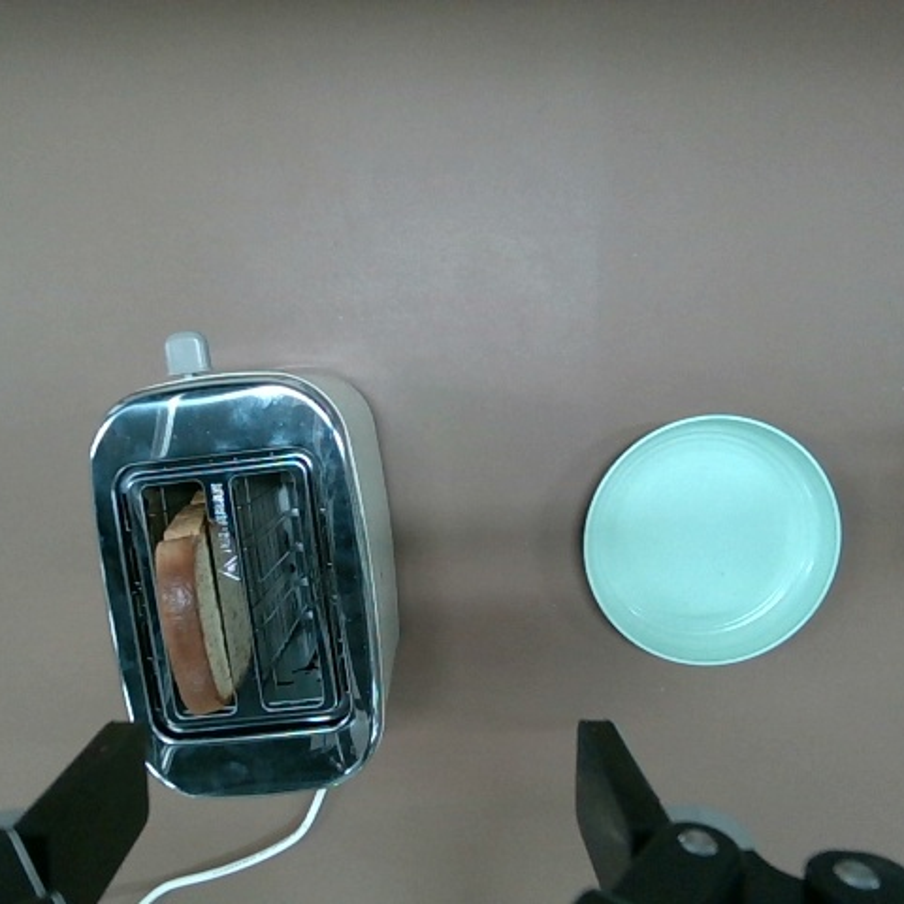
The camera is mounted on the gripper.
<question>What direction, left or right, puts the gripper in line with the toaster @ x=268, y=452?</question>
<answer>Pretty sure it's left.</answer>
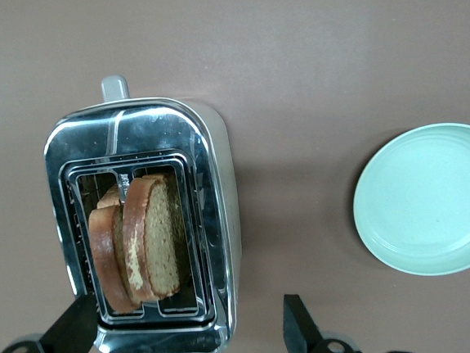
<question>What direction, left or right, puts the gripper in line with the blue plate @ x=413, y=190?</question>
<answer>Pretty sure it's right.</answer>
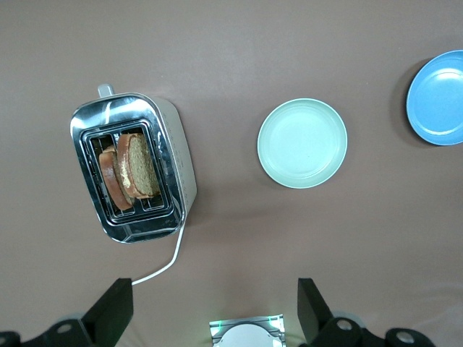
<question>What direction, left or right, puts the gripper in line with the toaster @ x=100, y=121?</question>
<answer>Pretty sure it's left.</answer>
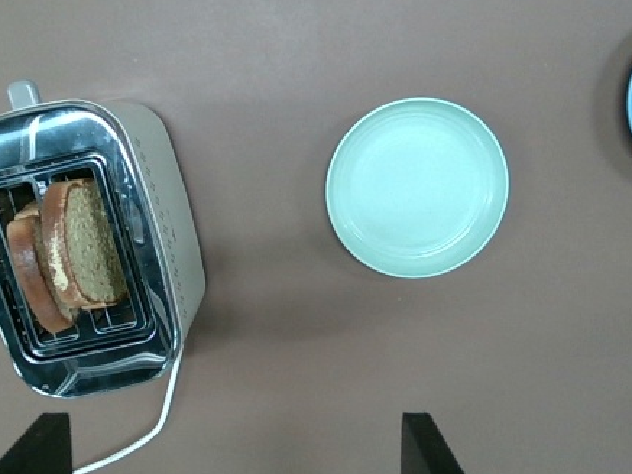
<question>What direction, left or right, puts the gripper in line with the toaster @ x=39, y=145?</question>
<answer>Pretty sure it's left.</answer>
